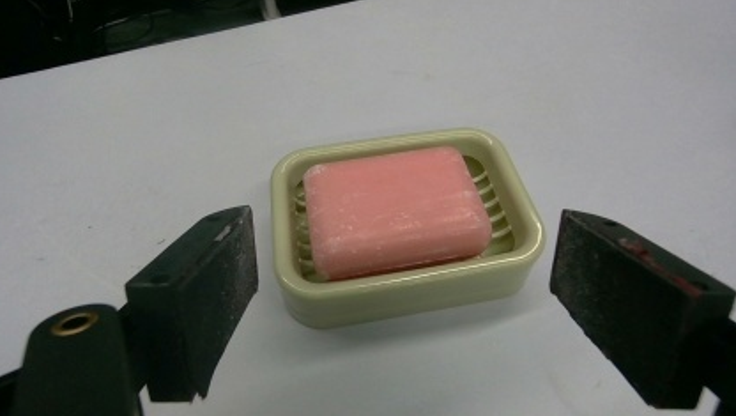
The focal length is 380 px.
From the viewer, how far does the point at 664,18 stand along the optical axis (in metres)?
0.33

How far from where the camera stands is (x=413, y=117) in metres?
0.26

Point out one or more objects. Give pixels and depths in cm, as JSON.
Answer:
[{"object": "cream soap dish", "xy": [407, 291], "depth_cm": 16.2}]

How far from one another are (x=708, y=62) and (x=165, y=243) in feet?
1.32

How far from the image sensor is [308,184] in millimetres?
172

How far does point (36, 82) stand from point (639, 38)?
0.47 metres

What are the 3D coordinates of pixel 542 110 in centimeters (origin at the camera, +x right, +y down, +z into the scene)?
(12.0, -6.7, 26.3)

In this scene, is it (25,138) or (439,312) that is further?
(25,138)

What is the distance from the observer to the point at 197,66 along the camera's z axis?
0.950 ft

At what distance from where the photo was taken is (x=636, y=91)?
0.905ft

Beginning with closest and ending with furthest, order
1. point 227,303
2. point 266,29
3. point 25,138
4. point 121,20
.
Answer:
point 227,303 → point 25,138 → point 266,29 → point 121,20

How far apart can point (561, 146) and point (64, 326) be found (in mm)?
259

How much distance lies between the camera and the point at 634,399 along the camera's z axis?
0.16 metres

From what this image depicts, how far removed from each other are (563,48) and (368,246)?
258 mm

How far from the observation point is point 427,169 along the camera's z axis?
0.17 m

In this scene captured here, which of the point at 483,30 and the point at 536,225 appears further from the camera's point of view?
the point at 483,30

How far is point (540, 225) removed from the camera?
0.17 meters

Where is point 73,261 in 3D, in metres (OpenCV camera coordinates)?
(-0.154, 0.028, 0.198)
